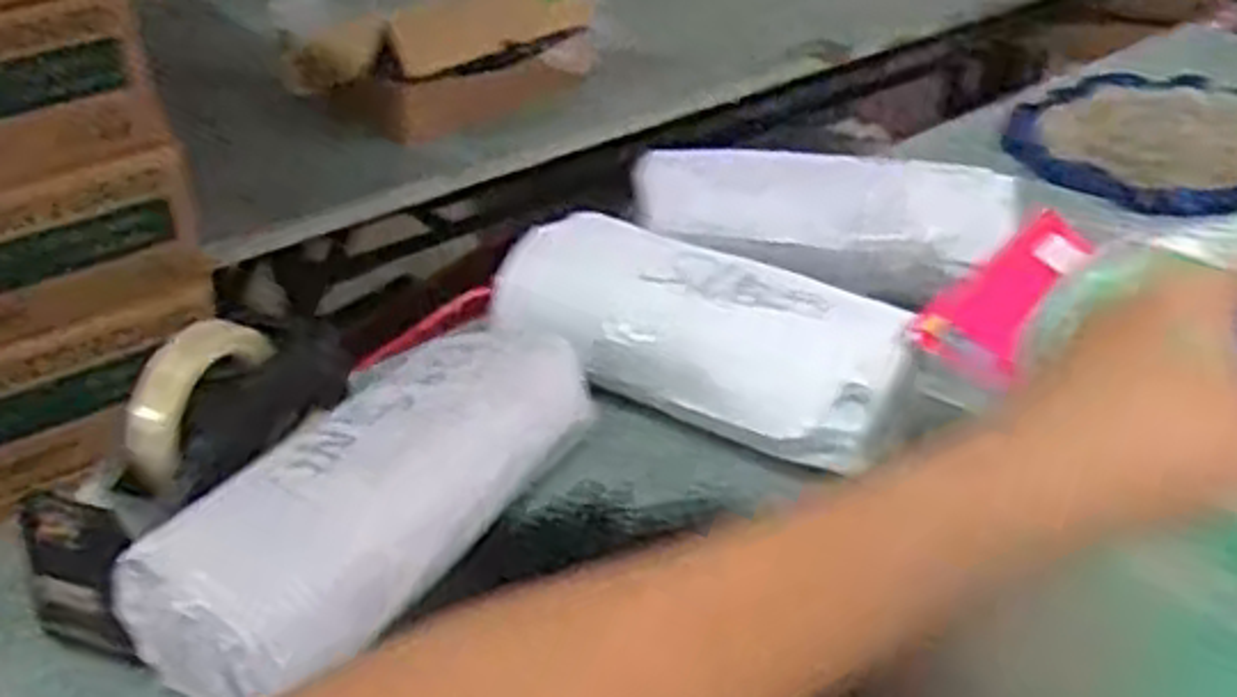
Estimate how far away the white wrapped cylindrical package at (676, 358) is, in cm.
83.7
